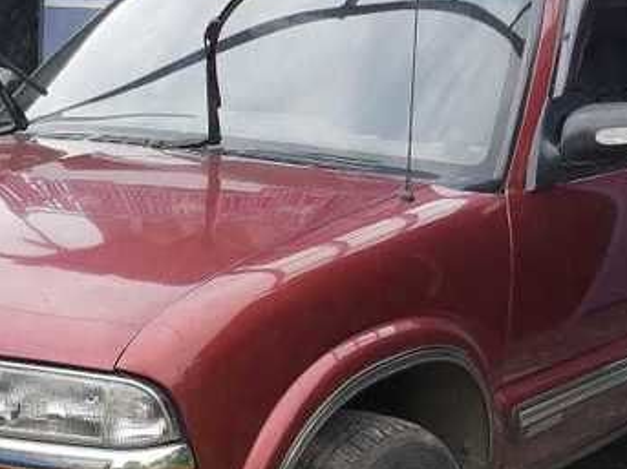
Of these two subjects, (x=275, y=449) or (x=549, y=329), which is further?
(x=549, y=329)

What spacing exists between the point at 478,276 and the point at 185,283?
966 mm

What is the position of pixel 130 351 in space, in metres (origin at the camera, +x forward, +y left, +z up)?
(2.40, 0.33, -0.21)

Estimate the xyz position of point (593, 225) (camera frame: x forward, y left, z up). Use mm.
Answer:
(3788, -780, 26)

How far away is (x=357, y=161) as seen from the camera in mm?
3527

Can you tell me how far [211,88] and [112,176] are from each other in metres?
0.52

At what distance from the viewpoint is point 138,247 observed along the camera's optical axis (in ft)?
9.10

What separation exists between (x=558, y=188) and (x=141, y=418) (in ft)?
5.29

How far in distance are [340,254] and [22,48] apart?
26.8 ft

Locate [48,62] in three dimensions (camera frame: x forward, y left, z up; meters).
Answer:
(4.38, 0.87, 0.56)

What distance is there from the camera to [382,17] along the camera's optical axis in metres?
3.87

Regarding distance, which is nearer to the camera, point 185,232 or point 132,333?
point 132,333

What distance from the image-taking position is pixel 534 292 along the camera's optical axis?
3.56 metres

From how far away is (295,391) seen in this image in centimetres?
268

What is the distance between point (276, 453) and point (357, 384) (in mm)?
320

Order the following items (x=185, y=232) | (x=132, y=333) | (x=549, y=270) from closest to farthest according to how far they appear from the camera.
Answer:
1. (x=132, y=333)
2. (x=185, y=232)
3. (x=549, y=270)

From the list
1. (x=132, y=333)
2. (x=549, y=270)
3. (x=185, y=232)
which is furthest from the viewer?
(x=549, y=270)

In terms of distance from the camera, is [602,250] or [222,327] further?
[602,250]

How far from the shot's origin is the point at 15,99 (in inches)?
167

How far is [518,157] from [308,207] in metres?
0.69

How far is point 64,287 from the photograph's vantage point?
8.44ft

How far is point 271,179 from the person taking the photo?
3.37 metres

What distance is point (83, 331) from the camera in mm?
2441
